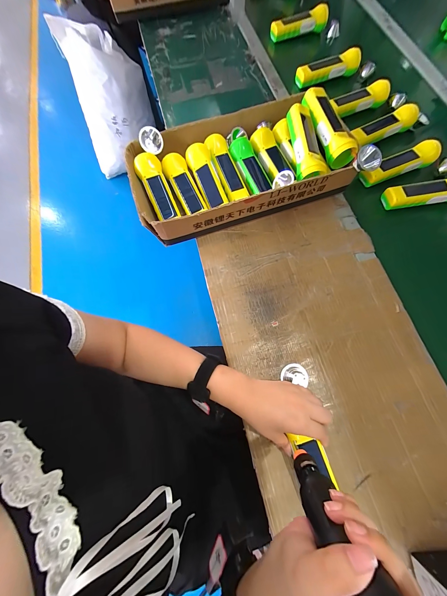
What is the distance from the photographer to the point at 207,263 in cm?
42.7

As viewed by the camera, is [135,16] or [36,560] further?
[135,16]

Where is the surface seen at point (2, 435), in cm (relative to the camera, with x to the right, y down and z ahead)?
(-13.8, 8.6, 13.6)

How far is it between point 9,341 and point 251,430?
0.32 m

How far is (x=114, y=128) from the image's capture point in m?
1.15

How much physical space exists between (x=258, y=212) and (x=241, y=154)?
0.13 metres

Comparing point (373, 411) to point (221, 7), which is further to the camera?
point (221, 7)

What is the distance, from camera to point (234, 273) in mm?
422

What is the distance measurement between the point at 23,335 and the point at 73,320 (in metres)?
0.09

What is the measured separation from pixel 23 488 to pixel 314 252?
1.572ft

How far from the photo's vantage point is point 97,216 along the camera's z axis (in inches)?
61.12

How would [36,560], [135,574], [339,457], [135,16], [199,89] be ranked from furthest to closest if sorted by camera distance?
[135,16] > [199,89] > [339,457] > [135,574] > [36,560]

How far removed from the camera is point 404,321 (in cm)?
39.0

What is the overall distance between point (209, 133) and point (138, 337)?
17.60 inches

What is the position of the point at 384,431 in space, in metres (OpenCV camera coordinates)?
(0.250, 0.207, 0.338)

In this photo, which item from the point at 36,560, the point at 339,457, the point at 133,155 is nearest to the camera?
the point at 36,560

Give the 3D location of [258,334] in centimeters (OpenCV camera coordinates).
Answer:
(6.2, 6.4, 38.5)

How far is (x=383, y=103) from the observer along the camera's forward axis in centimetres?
55.5

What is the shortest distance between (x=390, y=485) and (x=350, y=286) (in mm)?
310

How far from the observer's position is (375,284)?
1.359 ft

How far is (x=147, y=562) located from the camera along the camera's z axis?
0.563 ft

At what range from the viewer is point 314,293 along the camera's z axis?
40.5 cm
